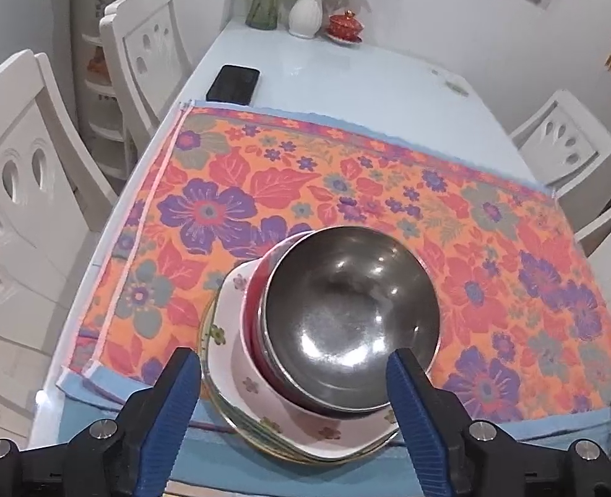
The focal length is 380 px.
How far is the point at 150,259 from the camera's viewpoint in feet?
1.171

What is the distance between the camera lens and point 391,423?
26.7 centimetres

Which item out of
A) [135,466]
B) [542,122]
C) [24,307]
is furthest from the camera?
[542,122]

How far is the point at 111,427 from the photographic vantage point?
71 mm

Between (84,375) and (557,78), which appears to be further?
(557,78)

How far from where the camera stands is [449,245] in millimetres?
498

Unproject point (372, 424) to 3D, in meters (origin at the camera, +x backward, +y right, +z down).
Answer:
(-0.269, 0.053, 0.136)

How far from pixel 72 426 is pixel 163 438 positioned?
0.245 meters

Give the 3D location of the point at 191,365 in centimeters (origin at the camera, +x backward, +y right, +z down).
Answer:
(-10.7, -3.4, 3.5)

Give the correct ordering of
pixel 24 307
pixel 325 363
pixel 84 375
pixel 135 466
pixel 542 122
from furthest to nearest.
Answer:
pixel 542 122 > pixel 24 307 > pixel 84 375 > pixel 325 363 > pixel 135 466

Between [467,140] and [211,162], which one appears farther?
[467,140]

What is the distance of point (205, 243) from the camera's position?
39.4 centimetres

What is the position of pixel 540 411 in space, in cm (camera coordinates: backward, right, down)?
(-35.2, 27.7, 18.7)

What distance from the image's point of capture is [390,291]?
9.97 inches

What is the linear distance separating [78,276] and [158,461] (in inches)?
18.26

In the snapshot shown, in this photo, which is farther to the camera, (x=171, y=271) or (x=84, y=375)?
(x=171, y=271)

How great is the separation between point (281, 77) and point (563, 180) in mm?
827

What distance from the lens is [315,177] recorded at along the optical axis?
51.5 cm

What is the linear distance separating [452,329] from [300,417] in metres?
0.220

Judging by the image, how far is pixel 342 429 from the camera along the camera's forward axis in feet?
0.886

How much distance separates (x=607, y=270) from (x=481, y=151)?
453mm

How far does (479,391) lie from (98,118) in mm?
1316

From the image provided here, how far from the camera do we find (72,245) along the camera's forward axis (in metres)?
0.443
